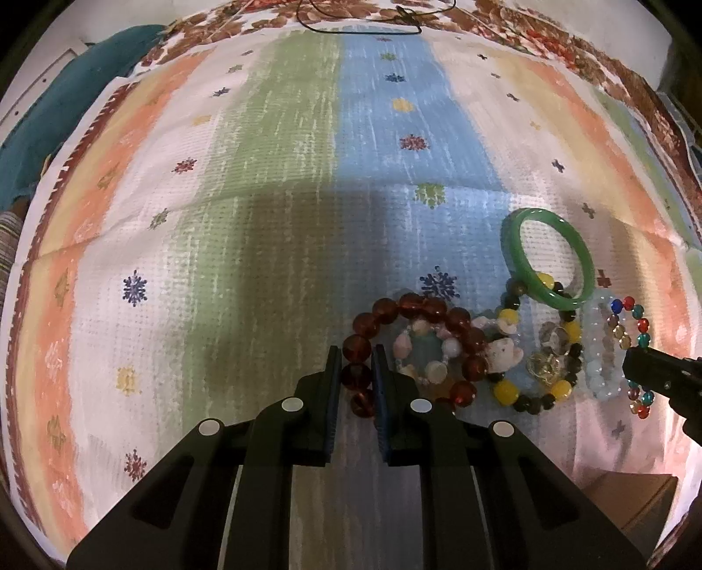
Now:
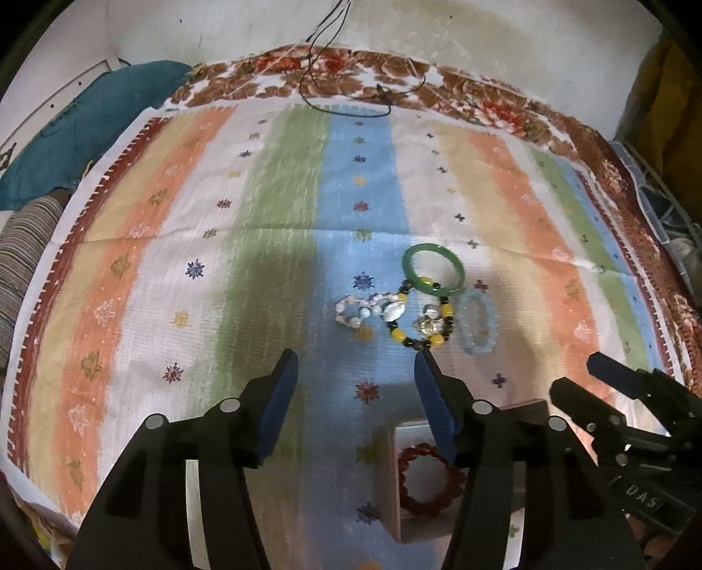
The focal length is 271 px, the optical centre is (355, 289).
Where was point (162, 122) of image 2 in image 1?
[129, 89]
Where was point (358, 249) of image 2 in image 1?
[423, 221]
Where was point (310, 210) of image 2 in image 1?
[325, 153]
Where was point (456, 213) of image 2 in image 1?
[552, 159]
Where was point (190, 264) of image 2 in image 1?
[126, 281]
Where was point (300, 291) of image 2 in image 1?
[316, 320]
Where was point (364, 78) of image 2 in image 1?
[378, 2]
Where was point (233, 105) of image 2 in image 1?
[212, 47]
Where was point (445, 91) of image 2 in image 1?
[481, 16]
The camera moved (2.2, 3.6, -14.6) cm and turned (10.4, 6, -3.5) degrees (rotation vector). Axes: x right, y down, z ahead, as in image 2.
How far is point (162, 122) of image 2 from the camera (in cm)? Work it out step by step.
In image 1: (129, 89)
Lens distortion: too large to triangulate
Estimated depth ≈ 43.6 cm
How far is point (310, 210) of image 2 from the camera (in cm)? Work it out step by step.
In image 1: (325, 153)
Lens distortion: too large to triangulate
Estimated depth ≈ 32.9 cm
